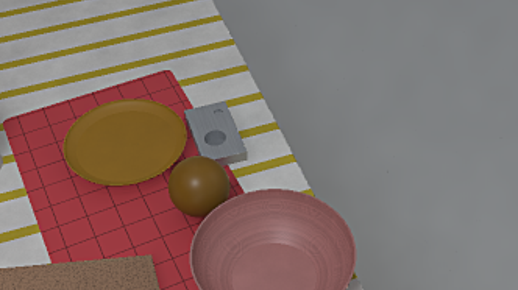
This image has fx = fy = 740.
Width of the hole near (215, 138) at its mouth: 2.6 cm
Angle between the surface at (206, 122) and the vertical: 89 degrees
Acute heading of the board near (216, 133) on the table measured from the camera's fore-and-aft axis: 16 degrees
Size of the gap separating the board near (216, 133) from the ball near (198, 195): 2.4 cm
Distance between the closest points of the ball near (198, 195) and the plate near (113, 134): 3.4 cm
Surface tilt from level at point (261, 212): 51 degrees
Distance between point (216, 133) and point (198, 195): 14.0 cm
